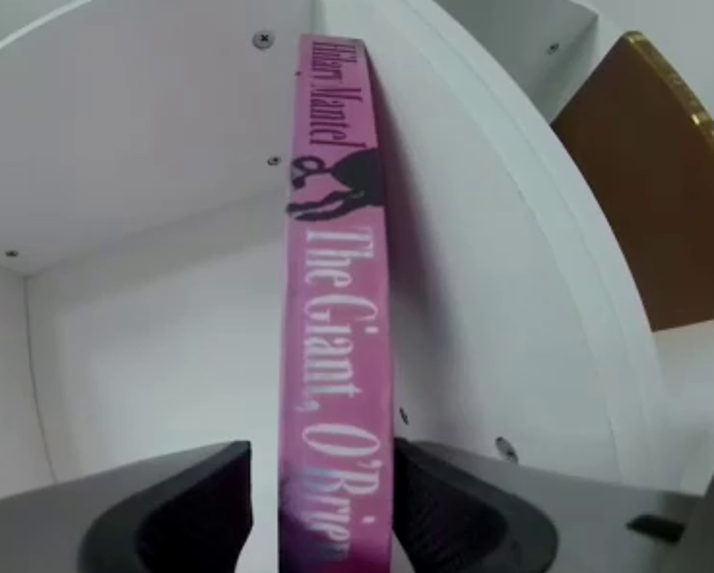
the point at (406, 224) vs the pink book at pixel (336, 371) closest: the pink book at pixel (336, 371)
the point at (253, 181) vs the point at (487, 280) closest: the point at (487, 280)
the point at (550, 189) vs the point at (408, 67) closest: the point at (550, 189)
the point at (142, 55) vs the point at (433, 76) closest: the point at (433, 76)
